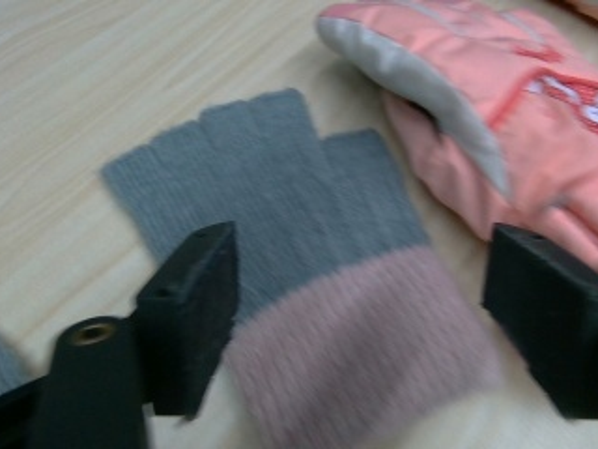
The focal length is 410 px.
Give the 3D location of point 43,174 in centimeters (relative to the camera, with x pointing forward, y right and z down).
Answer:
(18.4, -11.2, -2.2)

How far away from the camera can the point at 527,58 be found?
0.473ft

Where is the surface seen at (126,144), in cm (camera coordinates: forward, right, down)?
(19.1, -7.9, -3.7)

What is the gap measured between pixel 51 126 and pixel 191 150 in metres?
0.069

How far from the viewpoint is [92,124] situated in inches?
7.76

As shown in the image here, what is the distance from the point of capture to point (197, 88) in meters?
0.206

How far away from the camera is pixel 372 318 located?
0.149m

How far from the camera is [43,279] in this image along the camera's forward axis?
0.161 m

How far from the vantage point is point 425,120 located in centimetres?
15.4

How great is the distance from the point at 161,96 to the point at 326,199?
0.328 feet

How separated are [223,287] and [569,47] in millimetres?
187

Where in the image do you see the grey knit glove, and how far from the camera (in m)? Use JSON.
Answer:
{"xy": [296, 197], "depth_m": 0.175}

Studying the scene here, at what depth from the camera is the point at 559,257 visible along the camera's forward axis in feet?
0.251

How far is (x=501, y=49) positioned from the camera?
145 millimetres

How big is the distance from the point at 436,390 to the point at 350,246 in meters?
0.061

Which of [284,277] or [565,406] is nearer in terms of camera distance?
[565,406]

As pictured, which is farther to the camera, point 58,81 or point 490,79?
point 58,81

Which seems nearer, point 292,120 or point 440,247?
point 440,247
